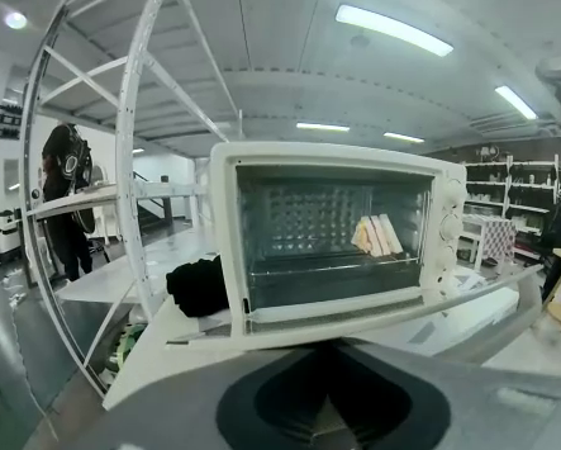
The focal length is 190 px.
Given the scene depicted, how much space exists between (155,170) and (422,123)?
668.2cm

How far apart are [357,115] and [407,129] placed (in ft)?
4.67

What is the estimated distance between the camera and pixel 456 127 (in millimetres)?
3074

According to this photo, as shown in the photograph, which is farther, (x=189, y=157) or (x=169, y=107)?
(x=189, y=157)

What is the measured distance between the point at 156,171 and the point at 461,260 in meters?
6.86

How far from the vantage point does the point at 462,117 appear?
8.696ft

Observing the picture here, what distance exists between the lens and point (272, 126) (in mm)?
4875

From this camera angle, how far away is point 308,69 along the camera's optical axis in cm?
251.4

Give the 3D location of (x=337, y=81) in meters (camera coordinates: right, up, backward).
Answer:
(0.836, 2.424, -2.707)

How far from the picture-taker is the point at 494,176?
234.6 cm

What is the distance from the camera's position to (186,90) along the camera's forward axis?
4.561 feet

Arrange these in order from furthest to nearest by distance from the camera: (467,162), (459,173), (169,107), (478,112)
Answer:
(467,162), (478,112), (169,107), (459,173)

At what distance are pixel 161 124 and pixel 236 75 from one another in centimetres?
234.4

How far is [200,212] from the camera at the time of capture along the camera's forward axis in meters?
2.37

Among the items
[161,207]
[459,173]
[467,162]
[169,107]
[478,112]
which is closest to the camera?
[459,173]

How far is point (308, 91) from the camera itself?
3143 millimetres

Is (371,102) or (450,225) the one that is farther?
(371,102)

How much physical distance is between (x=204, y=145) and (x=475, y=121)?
5.04m

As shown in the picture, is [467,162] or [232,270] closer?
[232,270]

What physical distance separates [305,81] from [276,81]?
1.521 ft

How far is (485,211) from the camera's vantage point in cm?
258.7

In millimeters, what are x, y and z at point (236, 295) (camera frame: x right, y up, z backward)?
(-65, -99, -261)

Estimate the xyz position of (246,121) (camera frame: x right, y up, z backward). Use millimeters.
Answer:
(-948, 2670, -4722)
